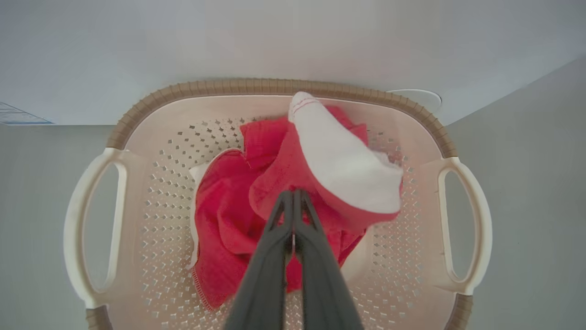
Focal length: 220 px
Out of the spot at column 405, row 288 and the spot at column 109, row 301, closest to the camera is the spot at column 109, row 301.
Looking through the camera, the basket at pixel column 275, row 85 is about 19 centimeters away.
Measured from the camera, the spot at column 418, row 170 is 21 centimeters away.
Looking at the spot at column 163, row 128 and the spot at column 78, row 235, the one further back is the spot at column 163, row 128.
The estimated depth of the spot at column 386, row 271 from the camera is 22 centimeters.
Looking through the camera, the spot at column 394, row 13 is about 14 centimeters away.
